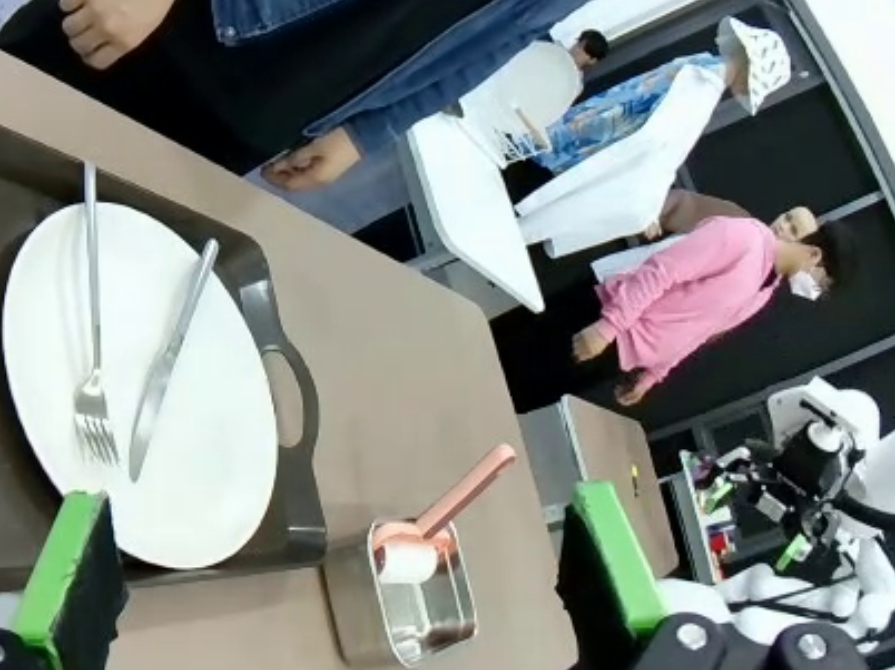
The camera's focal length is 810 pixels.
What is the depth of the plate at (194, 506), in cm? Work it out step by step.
Real span ~ 25.2 cm
Edge pixels: (53, 214), (225, 558)
Span in pixels = sqrt((225 - 53)**2 + (558 - 214)**2) = 385 px
Distance = focal length * real span / span in pixels = 810 * 25.2 / 385 = 53.0 cm
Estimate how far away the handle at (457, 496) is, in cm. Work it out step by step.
Real span ~ 10.5 cm
Edge pixels: (421, 531), (510, 447)
Span in pixels = sqrt((510 - 421)**2 + (531 - 447)**2) = 122 px
Distance = focal length * real span / span in pixels = 810 * 10.5 / 122 = 69.7 cm
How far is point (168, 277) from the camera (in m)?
0.59
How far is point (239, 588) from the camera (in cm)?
55.0
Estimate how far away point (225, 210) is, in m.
0.73
